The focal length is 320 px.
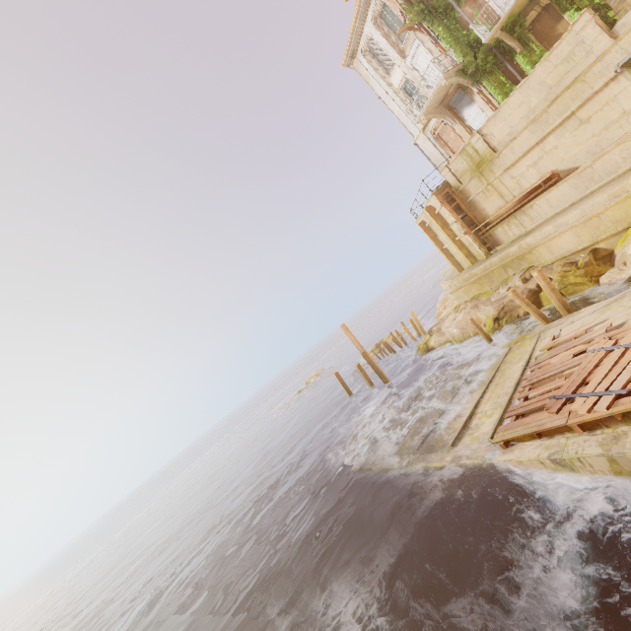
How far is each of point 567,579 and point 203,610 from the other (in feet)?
50.8

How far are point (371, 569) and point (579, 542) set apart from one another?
18.9 feet

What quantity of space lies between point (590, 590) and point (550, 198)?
15551 millimetres

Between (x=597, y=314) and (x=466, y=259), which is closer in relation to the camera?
(x=597, y=314)

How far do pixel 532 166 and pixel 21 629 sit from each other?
8603cm

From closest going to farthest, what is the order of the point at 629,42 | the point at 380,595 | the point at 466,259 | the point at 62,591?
the point at 380,595 < the point at 629,42 < the point at 466,259 < the point at 62,591

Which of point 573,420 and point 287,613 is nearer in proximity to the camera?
point 573,420

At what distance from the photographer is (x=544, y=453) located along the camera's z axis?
22.7 feet

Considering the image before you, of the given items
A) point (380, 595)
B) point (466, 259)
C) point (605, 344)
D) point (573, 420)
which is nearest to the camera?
point (573, 420)

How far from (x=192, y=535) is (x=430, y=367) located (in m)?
24.2

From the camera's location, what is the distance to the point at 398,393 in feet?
70.4

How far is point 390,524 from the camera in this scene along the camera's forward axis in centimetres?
1040

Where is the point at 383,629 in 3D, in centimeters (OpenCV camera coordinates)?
(156, 724, 727)

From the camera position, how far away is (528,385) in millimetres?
9391

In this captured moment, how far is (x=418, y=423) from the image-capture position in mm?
13492

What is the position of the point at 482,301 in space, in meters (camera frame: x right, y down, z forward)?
(9.12, -0.78, 17.22)

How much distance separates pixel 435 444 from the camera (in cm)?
1086

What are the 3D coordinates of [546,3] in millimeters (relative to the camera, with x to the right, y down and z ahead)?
(11307, -15261, 15430)

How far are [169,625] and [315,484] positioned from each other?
935 cm

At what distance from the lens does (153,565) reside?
2719cm

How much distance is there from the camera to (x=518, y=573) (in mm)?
6172

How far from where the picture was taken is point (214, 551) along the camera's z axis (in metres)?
19.8

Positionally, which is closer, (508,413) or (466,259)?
(508,413)
